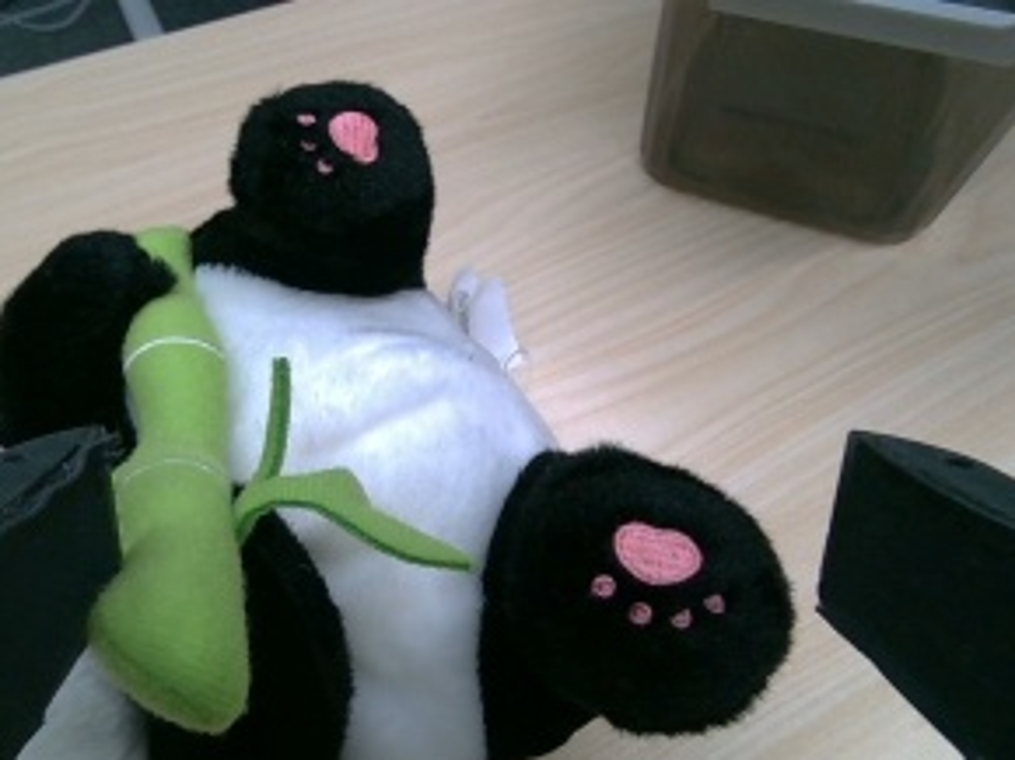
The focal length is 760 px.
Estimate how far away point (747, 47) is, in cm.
28.1
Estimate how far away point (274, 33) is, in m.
0.447
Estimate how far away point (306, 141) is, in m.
0.169
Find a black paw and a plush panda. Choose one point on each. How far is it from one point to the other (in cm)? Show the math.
Black paw: pixel (635, 586), depth: about 11.7 cm
Plush panda: pixel (435, 674), depth: about 13.5 cm
Gap in the image plane: about 3.6 cm
Depth gap = 13.5 - 11.7 = 1.8 cm
Total distance = sqrt(gap in the image plane^2 + depth gap^2) = sqrt(3.6^2 + 1.8^2) = 4.0 cm
